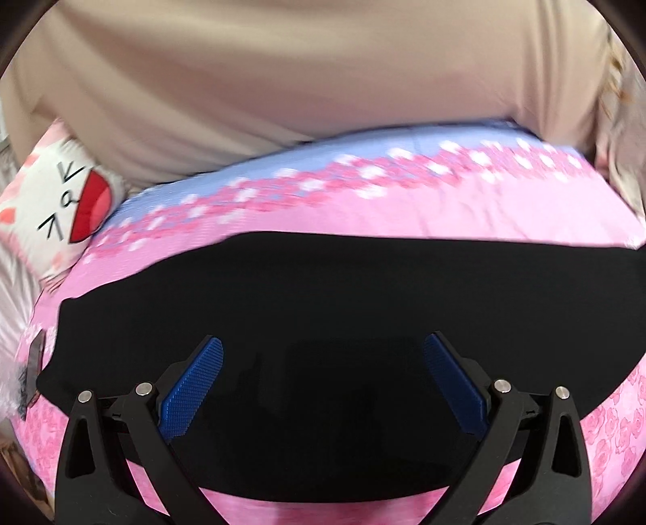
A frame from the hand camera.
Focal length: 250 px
Who's closer to the camera, the point at (x=312, y=470) or the beige padded headboard near (x=303, y=73)? -> point at (x=312, y=470)
What depth does the camera see the point at (x=289, y=330) at in cm? Number only. -> 17.6
Relative to the pink rose-print bed sheet near (x=363, y=210), how far back does the point at (x=274, y=150) sit in cm? Number only. -> 16.4
Judging by depth only, is the point at (x=322, y=103) nearer to the viewer than the point at (x=528, y=269)? -> No
